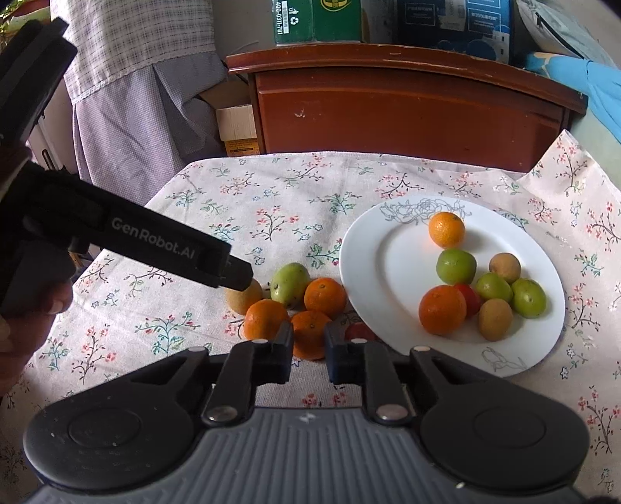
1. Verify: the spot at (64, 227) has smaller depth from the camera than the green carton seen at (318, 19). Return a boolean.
true
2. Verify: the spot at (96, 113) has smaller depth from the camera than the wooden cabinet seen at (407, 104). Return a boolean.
false
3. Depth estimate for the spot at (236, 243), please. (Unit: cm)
27
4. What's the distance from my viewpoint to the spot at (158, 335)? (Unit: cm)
20
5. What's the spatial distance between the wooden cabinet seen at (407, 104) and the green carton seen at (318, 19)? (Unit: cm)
15
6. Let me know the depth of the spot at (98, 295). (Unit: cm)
23
